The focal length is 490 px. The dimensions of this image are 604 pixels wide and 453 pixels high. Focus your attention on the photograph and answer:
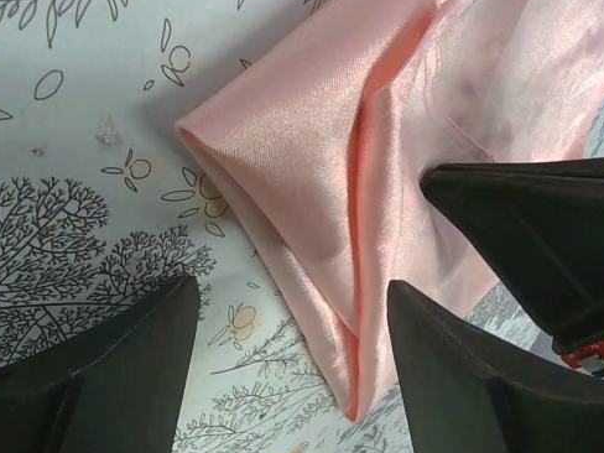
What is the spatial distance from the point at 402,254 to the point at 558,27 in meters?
0.138

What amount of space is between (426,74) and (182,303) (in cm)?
11.6

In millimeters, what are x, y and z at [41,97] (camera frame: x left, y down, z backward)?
(53, -26, -97)

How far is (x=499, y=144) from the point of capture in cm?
25.0

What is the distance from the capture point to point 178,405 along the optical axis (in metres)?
0.131

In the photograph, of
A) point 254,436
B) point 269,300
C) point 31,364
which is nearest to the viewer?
point 31,364

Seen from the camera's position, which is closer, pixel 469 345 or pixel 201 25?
pixel 469 345

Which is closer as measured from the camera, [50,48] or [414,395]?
[50,48]

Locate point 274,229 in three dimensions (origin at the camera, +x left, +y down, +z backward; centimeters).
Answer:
(0.9, 0.1, -15.8)

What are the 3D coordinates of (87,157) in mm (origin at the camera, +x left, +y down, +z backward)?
(49, -16, -110)

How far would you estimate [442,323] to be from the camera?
0.104m

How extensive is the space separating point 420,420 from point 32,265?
98mm

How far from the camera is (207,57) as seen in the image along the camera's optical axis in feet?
0.391

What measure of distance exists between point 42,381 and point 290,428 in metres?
0.198

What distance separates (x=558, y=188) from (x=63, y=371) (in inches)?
6.76

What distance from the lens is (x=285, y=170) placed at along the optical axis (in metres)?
0.135

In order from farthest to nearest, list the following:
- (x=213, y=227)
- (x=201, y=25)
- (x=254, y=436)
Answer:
(x=254, y=436)
(x=213, y=227)
(x=201, y=25)

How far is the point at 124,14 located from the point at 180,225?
0.057 m

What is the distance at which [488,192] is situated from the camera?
194 millimetres

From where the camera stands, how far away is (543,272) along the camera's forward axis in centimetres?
19.6

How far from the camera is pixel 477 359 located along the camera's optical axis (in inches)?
3.33

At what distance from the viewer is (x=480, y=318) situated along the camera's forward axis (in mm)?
396

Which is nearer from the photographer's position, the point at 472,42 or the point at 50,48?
the point at 50,48
